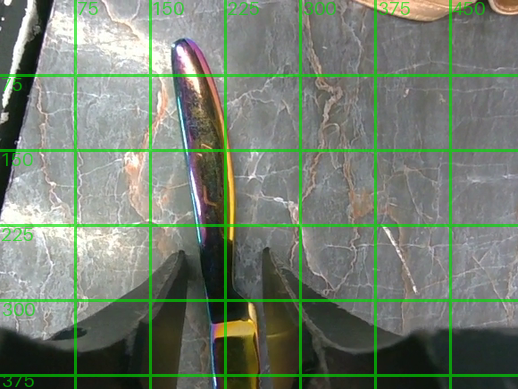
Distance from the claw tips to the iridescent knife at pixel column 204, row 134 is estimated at 48 millimeters.
